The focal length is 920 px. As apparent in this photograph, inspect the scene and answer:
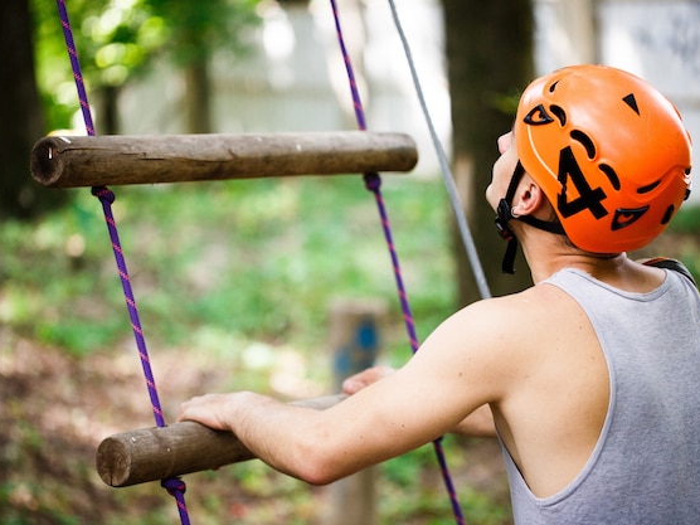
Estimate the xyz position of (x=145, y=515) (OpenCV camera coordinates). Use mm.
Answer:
(-1036, 1282, 4703)

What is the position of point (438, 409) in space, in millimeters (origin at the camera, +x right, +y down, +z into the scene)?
(167, 278, 1741)

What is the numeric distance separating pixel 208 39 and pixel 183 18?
92cm

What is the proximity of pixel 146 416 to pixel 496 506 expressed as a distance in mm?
2187

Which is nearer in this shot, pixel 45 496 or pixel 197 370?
pixel 45 496

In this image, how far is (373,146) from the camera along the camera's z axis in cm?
258

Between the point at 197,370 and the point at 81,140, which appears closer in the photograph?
the point at 81,140

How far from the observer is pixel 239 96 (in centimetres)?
1510

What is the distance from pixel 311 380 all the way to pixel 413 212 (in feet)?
14.8

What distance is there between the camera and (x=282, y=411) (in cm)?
195

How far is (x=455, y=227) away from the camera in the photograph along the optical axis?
574 centimetres

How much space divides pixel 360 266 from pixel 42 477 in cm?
445

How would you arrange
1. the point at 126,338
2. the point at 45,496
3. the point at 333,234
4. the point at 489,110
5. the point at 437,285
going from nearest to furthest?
the point at 45,496 < the point at 489,110 < the point at 126,338 < the point at 437,285 < the point at 333,234

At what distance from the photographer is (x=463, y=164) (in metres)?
5.64

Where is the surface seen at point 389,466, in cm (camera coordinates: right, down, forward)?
(23, 121, 546)

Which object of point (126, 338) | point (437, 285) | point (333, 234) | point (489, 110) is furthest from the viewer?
point (333, 234)

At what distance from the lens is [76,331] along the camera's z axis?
21.1 feet

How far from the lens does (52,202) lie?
8511 mm

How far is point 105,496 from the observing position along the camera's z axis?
4.76 metres

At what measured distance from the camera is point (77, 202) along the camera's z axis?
27.2ft

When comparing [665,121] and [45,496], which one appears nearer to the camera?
[665,121]

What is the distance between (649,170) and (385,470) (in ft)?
13.0

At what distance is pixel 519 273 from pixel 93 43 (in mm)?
6076
